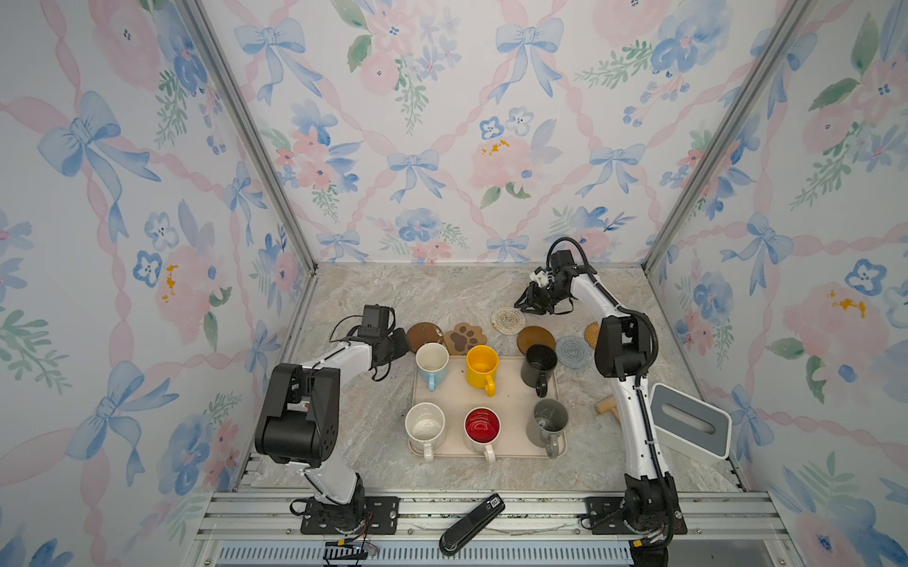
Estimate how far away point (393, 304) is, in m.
1.12
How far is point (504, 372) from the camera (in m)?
0.97
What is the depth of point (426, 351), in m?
0.90
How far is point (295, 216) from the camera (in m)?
1.11
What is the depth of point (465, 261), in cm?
125.0
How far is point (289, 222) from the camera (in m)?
1.09
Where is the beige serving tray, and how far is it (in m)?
(457, 393), 0.940 m
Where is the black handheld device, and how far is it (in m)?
(493, 504), 0.736 m
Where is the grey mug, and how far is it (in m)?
(547, 418), 0.872 m
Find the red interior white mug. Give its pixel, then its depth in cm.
(482, 425), 86.6 cm
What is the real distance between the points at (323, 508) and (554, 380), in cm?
61.1
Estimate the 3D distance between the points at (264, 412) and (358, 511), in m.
0.32
